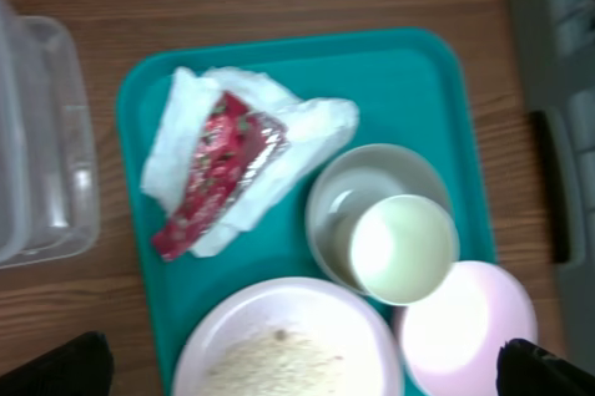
**With the pink plate @ (453,329) as the fixed target, is the white cup moved down or up in the image?
a) down
b) up**
a)

**If the gripper moves 170 millimeters straight forward, do its fingertips overshoot the position level with the grey bowl @ (378,172)?
a) Yes
b) No**
b)

**As seen in the frame, on which horizontal side of the pink plate @ (453,329) are the fingertips?
a) right
b) left**
b)

**Based on the image, should the gripper go left or right to approach the grey bowl @ (378,172)?
a) left
b) right**
b)

**In this photo, is the white cup on the left or the right side of the gripper?
a) left
b) right**
b)

**The grey bowl @ (378,172) is the goal: which vertical direction on screen gets the white cup there?
a) down
b) up**
b)

